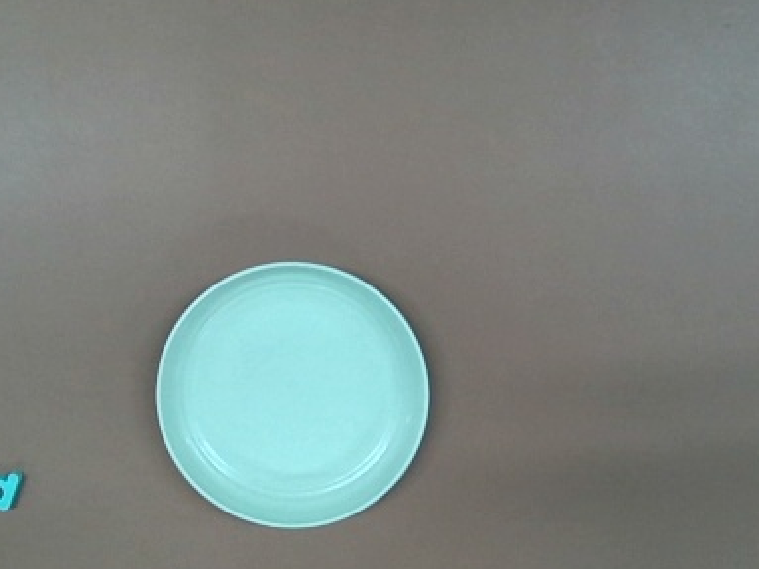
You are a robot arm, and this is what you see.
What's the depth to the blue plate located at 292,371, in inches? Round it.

~23 in

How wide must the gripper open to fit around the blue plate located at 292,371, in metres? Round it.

~0.20 m

